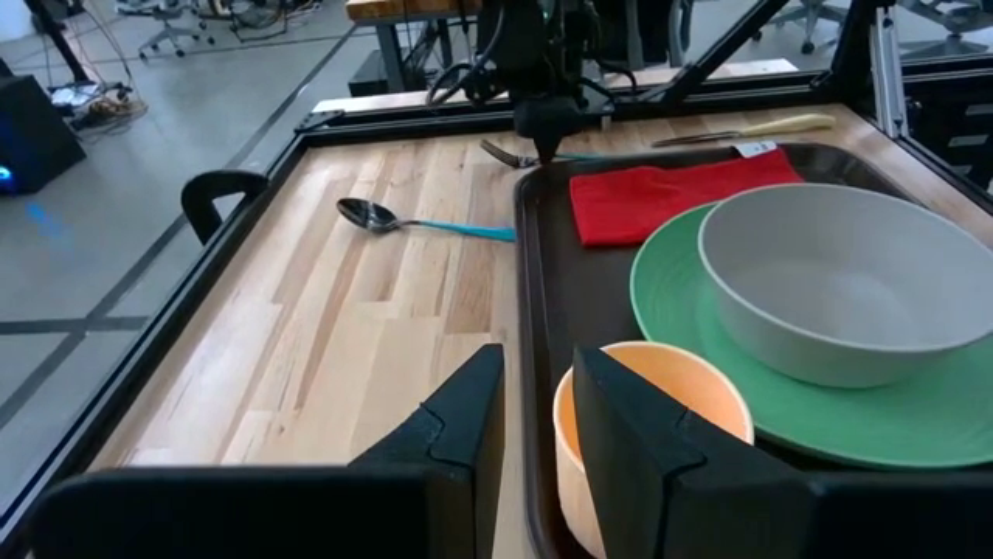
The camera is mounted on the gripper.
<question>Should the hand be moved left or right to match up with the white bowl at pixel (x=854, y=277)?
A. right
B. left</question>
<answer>A</answer>
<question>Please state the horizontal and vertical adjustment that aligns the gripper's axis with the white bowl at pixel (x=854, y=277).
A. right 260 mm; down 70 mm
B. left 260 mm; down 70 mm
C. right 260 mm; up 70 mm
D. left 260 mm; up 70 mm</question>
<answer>A</answer>
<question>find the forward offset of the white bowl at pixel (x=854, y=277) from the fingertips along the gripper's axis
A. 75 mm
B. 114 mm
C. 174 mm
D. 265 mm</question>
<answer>D</answer>
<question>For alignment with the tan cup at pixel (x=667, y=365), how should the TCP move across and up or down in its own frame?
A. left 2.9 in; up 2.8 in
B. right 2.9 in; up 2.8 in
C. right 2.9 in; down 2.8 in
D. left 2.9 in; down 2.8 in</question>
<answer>C</answer>
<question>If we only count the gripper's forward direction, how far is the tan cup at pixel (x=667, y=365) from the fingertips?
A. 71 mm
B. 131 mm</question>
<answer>B</answer>
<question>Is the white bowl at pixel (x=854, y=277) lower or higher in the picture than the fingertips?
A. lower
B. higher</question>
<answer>B</answer>
